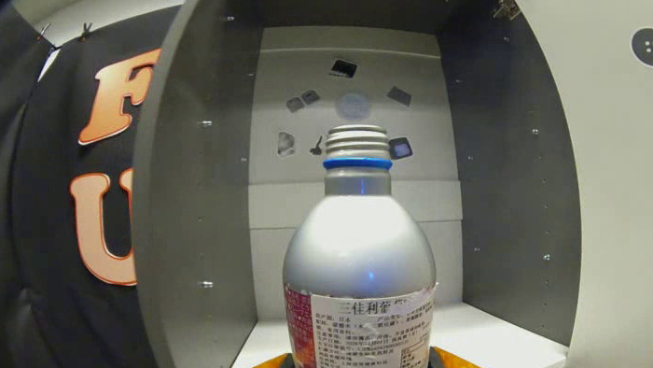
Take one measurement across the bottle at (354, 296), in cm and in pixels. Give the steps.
Real size ≈ 5.6 cm
Endpoints: (285, 302), (435, 290)
Size in the image = √((435 - 285)² + (302 - 290)²) = 150 px
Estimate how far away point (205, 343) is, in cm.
21.8
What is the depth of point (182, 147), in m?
0.21
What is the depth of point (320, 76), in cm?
50.6
